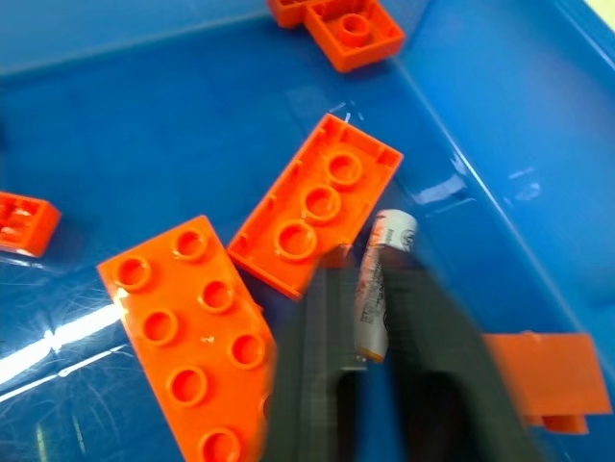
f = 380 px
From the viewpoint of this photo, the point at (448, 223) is 14 centimetres away.
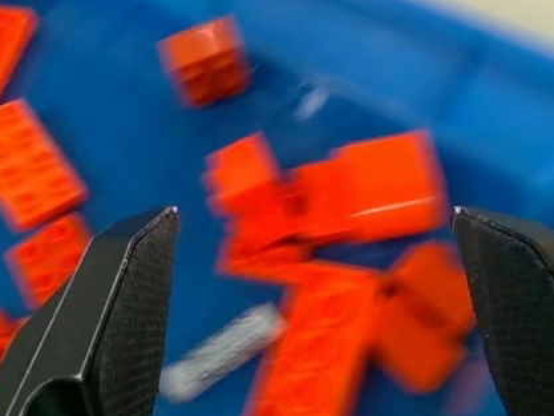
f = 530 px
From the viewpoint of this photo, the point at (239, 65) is 23 centimetres away.
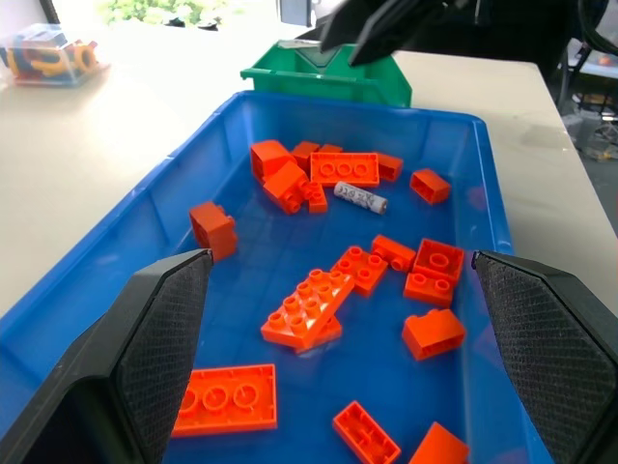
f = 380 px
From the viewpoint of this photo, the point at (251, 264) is 27 centimetres away.
